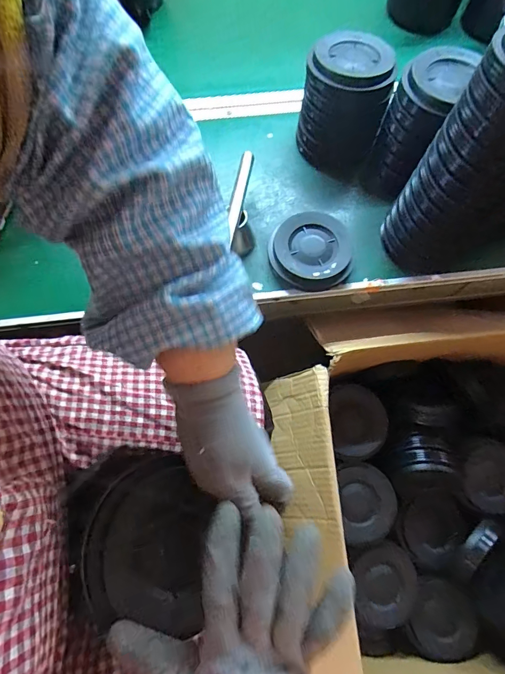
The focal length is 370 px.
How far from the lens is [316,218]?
54.2cm

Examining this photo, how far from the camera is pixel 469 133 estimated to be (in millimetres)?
396

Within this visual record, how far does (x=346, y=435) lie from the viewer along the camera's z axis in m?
0.607

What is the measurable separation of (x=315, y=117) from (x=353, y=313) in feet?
1.073

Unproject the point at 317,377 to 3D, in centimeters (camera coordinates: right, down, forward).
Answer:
(9.1, 5.6, 52.2)

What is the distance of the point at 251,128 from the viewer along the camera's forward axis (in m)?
0.614

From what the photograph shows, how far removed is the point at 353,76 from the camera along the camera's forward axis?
1.640 ft

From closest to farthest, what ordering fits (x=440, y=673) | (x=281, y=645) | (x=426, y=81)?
(x=281, y=645) → (x=426, y=81) → (x=440, y=673)

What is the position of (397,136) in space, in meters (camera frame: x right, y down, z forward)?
(0.211, -0.290, 0.541)

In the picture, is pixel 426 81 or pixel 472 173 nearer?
pixel 472 173

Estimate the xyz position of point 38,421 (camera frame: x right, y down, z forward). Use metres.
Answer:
(-0.164, 0.065, 0.286)

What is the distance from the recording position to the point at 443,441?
1.898 feet

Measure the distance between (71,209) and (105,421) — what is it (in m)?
0.228

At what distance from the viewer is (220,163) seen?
23.45 inches

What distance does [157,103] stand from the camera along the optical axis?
0.634 ft

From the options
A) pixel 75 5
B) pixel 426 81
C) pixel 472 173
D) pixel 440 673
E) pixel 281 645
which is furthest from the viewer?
pixel 440 673

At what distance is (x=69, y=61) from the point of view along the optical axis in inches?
6.41

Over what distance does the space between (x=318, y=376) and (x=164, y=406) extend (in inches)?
9.45

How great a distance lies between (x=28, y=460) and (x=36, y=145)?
191 mm

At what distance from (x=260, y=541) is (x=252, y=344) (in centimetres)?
51.2

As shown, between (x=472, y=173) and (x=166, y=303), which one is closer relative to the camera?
(x=166, y=303)

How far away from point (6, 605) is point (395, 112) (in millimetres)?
641

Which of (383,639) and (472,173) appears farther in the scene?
(383,639)
